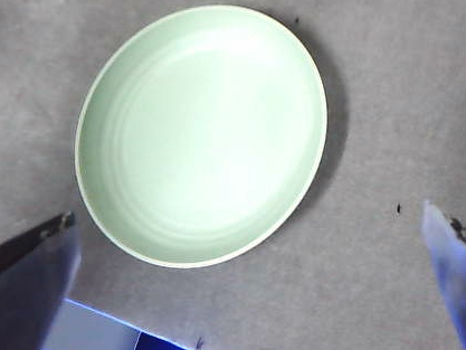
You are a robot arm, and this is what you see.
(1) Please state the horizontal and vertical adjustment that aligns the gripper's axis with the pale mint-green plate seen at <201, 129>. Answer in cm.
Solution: left by 4.3cm; down by 7.0cm
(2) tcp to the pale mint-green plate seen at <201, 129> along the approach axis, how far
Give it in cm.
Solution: 24.9cm
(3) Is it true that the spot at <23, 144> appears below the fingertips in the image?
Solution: no
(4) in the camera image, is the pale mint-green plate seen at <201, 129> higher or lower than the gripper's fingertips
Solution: higher
